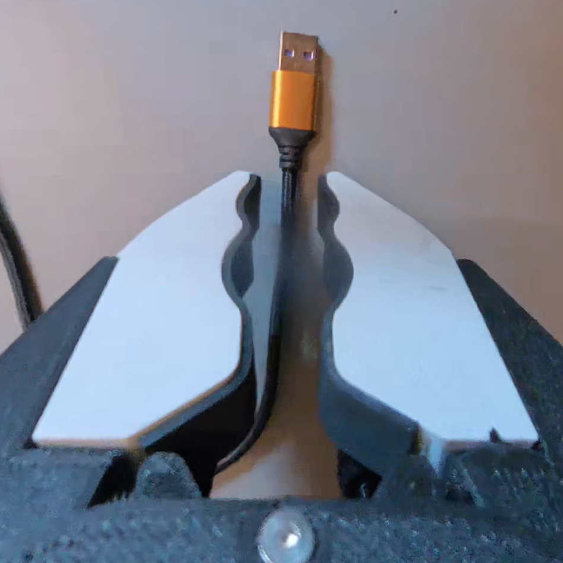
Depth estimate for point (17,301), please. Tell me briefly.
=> It's 0.155 m away.
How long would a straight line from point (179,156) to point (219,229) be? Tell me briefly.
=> Somewhere around 0.060 m.
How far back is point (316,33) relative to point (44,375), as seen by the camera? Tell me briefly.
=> 0.068 m, approximately.
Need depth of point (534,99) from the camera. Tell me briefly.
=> 0.148 m from the camera.
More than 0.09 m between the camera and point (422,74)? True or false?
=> True.
